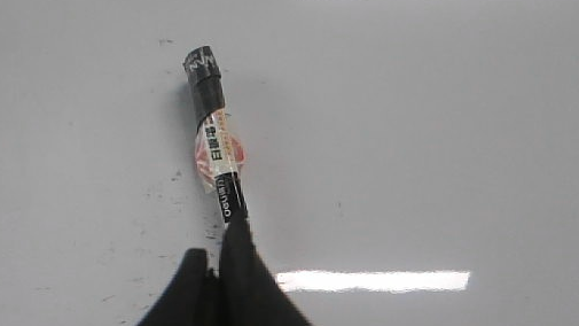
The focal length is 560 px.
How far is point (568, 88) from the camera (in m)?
0.358
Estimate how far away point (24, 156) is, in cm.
35.6
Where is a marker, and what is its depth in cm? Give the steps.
Pixel: (218, 150)
Endpoints: (189, 53), (236, 212)
Span in the image = sqrt((236 - 189)**2 + (212 - 53)**2) = 166 px
True span ~ 10.0 cm
Distance = focal length * true span / span in the image = 560 * 10.0 / 166 = 33.7 cm
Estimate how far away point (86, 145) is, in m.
0.357
